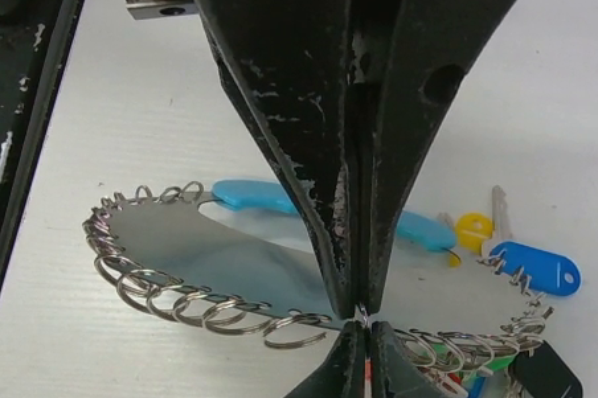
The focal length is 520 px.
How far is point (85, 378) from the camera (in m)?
0.23
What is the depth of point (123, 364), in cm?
23.0
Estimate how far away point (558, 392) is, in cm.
23.8
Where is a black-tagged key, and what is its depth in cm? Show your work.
Pixel: (544, 376)
Endpoints: (534, 397), (566, 365)
Apparent size = √((566 − 534)² + (397 − 365)²) = 45 px
Actual size ≈ 2.2 cm
Distance = focal length × actual size / apparent size = 520 × 2.2 / 45 = 25.4 cm
